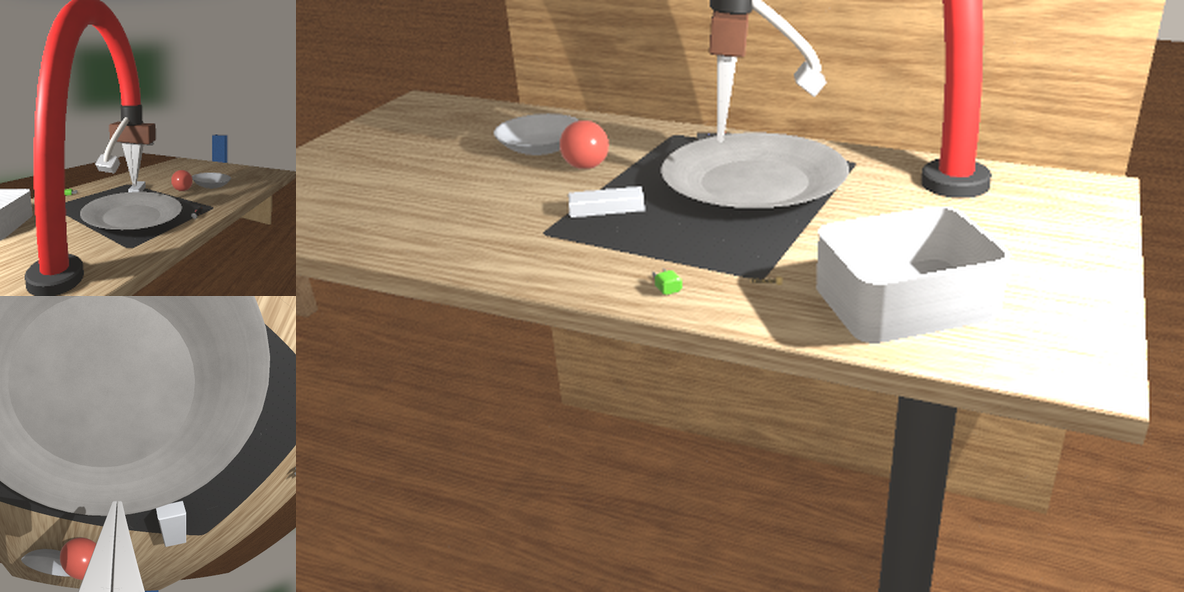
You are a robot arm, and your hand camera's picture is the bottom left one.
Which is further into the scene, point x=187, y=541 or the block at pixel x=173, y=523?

Out of point x=187, y=541 and the block at pixel x=173, y=523, the one further from the camera is point x=187, y=541.

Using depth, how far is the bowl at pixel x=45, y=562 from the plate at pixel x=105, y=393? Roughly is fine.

Measured point to point, the bowl at pixel x=45, y=562 and the plate at pixel x=105, y=393 are 38 centimeters apart.

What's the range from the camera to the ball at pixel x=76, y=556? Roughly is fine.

Seen from the camera, the ball at pixel x=76, y=556 lies at a depth of 23 centimeters.

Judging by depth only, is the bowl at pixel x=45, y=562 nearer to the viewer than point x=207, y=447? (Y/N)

N

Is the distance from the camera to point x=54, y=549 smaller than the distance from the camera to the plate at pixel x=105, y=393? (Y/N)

N

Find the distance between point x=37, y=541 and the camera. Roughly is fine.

By my estimate, point x=37, y=541 is 28 centimeters from the camera.

